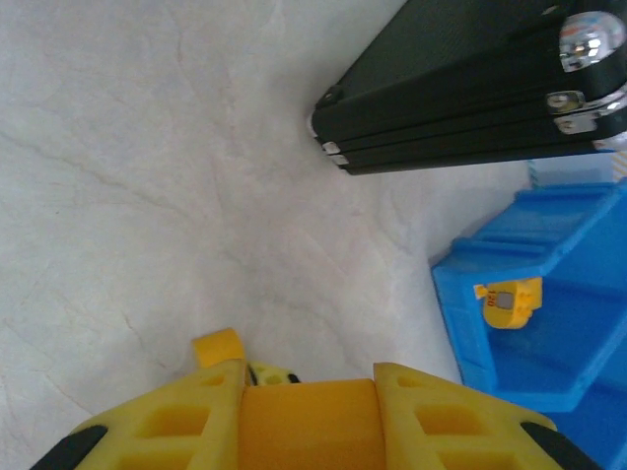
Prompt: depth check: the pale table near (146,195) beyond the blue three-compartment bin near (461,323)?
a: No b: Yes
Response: a

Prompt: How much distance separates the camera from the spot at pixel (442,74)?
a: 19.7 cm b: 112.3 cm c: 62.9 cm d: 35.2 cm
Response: a

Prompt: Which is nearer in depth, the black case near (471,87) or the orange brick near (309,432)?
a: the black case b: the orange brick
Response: b

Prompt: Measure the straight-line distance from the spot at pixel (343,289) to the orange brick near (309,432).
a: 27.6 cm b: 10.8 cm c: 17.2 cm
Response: a

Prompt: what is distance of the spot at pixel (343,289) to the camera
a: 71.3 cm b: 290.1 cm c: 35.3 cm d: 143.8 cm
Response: c

